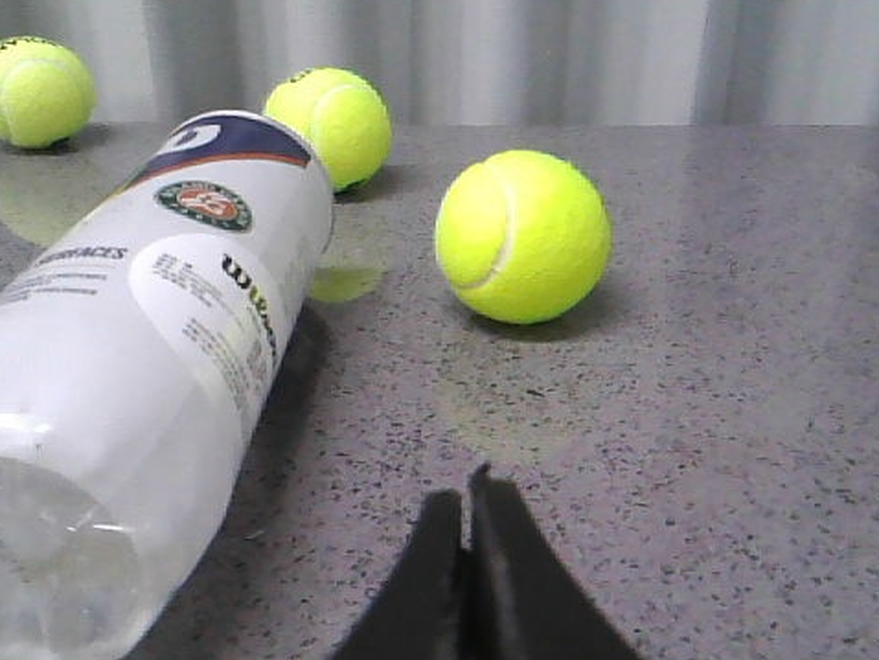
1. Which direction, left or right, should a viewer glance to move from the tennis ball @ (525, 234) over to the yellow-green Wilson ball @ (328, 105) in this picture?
left
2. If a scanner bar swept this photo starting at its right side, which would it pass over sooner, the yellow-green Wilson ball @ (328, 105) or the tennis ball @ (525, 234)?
the tennis ball
